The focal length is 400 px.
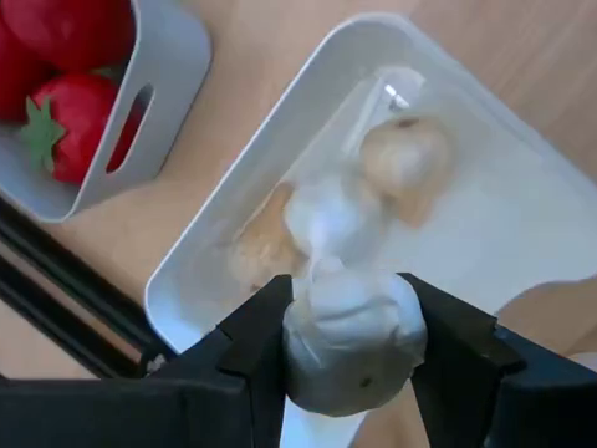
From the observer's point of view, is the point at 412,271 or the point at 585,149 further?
the point at 412,271

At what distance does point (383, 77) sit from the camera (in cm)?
22.7

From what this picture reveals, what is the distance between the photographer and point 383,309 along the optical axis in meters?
0.080

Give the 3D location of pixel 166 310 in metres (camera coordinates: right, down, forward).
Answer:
(-0.075, 0.049, 0.227)

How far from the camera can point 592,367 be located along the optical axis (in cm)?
23.3

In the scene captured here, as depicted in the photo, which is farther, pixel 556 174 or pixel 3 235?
pixel 3 235

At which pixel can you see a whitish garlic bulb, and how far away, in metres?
(352, 335), 0.077 metres

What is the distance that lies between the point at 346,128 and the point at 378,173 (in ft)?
0.146

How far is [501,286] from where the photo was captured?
23.6 centimetres

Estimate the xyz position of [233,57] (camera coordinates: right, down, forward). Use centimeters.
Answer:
(-4.1, -10.3, 25.1)

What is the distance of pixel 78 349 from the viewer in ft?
1.090

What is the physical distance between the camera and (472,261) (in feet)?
0.780

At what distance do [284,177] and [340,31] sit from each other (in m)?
0.115

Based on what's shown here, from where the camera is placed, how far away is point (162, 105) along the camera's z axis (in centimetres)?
23.3

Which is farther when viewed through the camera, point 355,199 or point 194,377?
point 355,199

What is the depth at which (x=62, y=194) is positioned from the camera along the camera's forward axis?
246 mm

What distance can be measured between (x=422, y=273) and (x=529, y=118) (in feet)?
0.342

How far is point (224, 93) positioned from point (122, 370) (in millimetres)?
236
